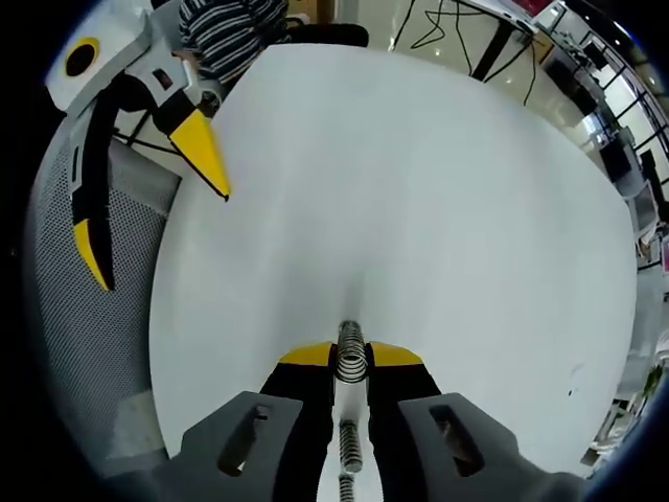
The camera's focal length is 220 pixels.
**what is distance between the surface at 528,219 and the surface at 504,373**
17 centimetres.

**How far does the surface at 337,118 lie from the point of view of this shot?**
20 centimetres.

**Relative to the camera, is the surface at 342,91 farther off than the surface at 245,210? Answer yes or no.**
Yes.

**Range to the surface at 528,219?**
19 centimetres.

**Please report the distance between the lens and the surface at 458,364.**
16 centimetres.

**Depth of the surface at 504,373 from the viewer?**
15 centimetres.

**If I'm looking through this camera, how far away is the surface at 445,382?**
15 centimetres.

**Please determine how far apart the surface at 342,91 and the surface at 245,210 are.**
17 centimetres.

